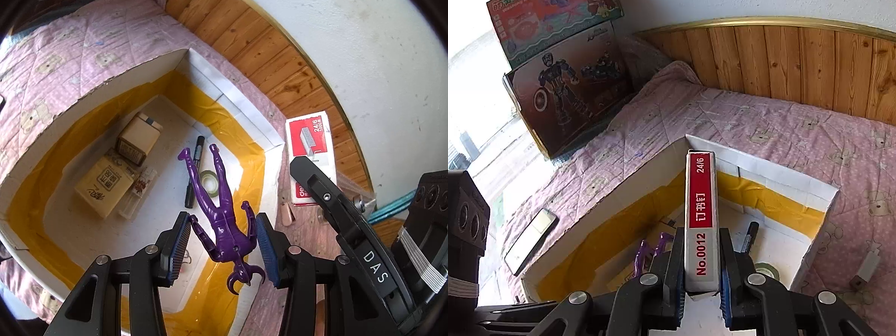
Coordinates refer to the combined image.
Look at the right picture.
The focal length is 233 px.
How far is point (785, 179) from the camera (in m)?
0.245
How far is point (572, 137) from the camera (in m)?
0.704
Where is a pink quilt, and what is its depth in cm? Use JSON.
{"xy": [890, 190], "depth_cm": 30.5}
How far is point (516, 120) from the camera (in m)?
3.301
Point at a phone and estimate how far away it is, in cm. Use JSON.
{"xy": [532, 241], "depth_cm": 39.6}
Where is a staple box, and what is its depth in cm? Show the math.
Location: (701, 213)
Opposite edges: (685, 223), (718, 223)
Size in the image = 718 − 685 = 33 px
Actual size ≈ 1.4 cm
Distance from the camera = focal length × actual size ÷ size in the image = 233 × 1.4 ÷ 33 = 9.9 cm
